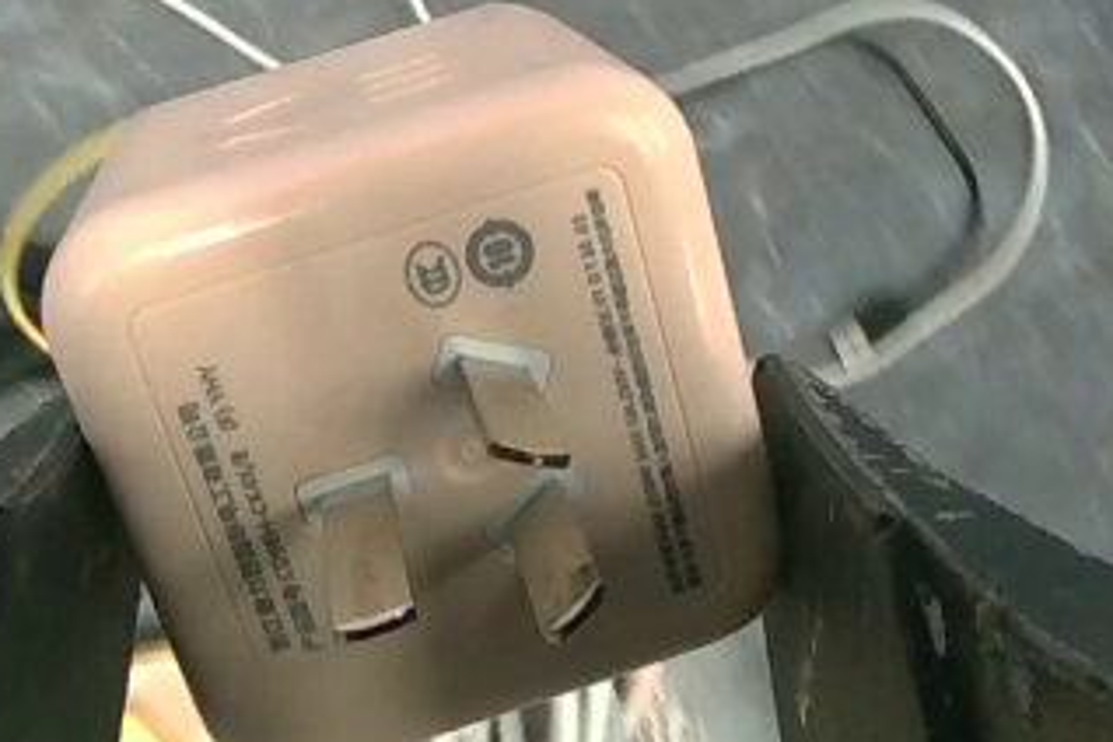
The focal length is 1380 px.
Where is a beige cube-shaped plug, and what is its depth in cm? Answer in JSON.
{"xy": [404, 320], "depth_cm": 11.3}
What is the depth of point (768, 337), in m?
0.481
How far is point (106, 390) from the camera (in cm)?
11.2
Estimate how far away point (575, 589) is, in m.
0.117
